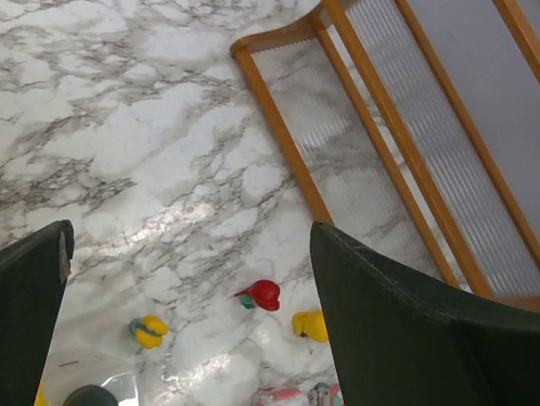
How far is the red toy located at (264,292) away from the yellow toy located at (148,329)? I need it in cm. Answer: Roughly 14.0 centimetres in a straight line.
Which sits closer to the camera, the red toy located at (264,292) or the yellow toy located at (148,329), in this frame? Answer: Should be the yellow toy.
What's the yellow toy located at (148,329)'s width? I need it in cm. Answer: It measures about 3.3 centimetres.
